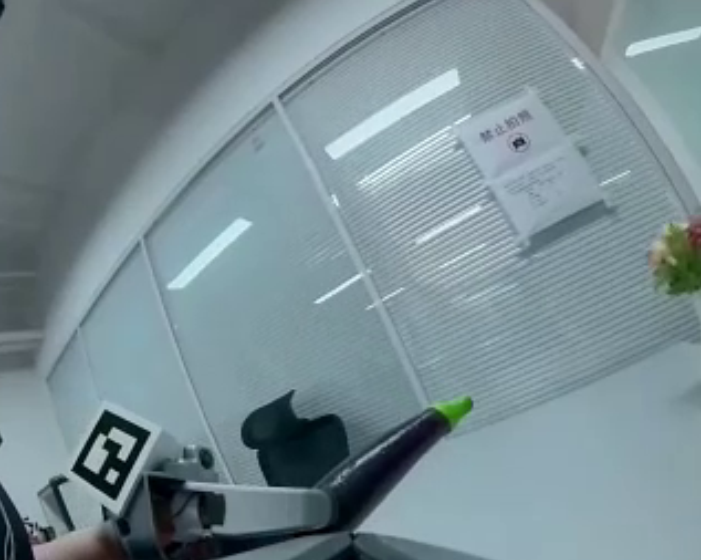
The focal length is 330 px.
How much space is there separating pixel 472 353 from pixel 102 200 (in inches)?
106.52

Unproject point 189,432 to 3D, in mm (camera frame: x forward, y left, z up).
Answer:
(1663, 941, -825)

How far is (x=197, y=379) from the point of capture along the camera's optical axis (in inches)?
65.21

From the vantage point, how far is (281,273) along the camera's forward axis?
1484 mm

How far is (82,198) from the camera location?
2.437m

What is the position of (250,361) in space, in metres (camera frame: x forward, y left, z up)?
(1.511, 0.474, -0.371)

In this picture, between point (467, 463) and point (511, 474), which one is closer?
point (511, 474)

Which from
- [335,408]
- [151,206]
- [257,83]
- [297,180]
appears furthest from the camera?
[151,206]

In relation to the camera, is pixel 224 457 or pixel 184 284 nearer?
pixel 224 457

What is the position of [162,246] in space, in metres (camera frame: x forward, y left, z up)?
(1.880, 1.094, 0.235)

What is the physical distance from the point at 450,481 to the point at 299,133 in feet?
4.918

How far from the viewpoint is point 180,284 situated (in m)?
1.777

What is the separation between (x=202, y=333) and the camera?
1668 mm

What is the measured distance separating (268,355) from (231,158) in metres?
1.023

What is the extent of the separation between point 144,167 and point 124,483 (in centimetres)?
240.3

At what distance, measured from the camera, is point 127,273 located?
79.81 inches

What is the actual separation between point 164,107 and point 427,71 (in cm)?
169.2

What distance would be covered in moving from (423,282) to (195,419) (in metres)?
1.420

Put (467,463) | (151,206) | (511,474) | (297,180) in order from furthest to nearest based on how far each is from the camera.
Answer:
(151,206) > (297,180) > (467,463) > (511,474)

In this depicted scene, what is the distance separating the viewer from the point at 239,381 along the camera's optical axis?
1.531 meters

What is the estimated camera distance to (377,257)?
130.0cm

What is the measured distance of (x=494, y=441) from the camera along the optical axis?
2.655 feet
